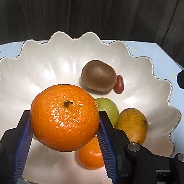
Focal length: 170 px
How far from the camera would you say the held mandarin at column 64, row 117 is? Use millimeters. approx. 95 mm
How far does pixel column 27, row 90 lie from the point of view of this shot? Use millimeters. approx. 272 mm
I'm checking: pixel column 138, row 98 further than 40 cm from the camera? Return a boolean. false
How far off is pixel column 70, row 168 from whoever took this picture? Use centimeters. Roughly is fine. approx. 21 cm
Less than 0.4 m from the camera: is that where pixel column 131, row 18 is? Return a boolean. false
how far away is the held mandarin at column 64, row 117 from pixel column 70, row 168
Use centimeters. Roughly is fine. approx. 15 cm
